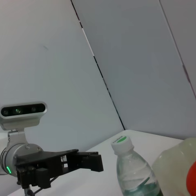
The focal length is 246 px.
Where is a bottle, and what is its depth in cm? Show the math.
Location: (134, 171)
Opposite edges: (116, 175), (147, 163)
Size in the image = √((147 − 116)² + (175 − 163)²) = 33 px
True size ≈ 5.2 cm
Distance from the camera = focal length × true size ÷ size in the image = 246 × 5.2 ÷ 33 = 38.8 cm
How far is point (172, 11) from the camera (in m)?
0.548
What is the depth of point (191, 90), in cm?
60.9
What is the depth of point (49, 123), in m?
0.896
